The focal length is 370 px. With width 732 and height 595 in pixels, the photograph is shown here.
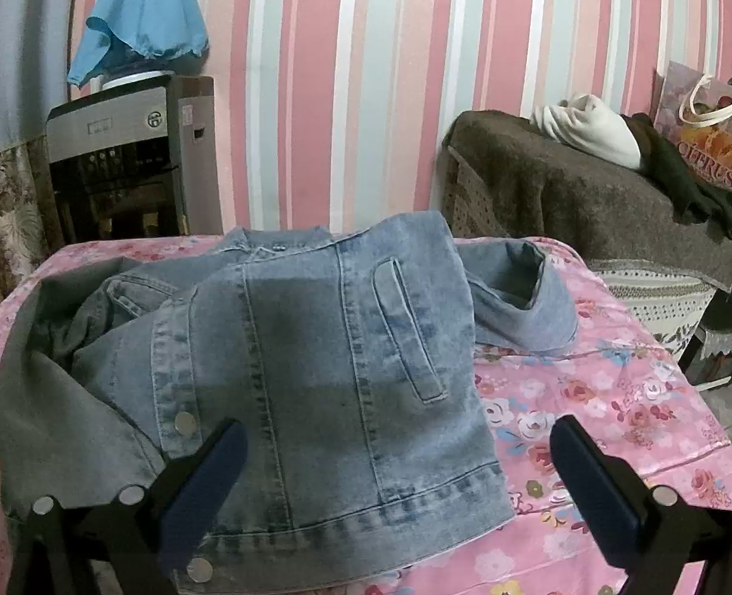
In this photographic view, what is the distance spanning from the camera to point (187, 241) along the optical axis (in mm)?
578

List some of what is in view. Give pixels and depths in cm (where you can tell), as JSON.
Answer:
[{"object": "sleeve cuff", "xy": [528, 301]}, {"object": "brown-covered bench", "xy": [575, 199], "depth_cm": 55.0}, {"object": "floral gift bag", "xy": [719, 145]}]

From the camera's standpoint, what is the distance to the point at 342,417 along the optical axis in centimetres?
25.2

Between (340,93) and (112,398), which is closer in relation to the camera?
(112,398)

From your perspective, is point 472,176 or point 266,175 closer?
point 472,176

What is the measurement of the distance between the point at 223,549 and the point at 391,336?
0.651ft

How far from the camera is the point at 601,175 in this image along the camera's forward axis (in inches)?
22.50

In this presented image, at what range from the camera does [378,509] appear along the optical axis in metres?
0.200

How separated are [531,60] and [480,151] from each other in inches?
16.97

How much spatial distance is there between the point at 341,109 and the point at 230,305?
80.9 centimetres

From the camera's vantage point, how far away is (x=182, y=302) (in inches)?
10.30

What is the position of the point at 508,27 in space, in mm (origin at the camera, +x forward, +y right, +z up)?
(760, 373, 760)

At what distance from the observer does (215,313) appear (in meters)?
0.264

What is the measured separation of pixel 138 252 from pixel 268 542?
542 millimetres

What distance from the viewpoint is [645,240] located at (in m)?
0.575

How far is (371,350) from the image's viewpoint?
0.281 meters

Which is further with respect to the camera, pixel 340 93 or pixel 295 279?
pixel 340 93

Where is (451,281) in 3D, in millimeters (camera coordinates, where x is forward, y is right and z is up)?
(277, 66, 13)
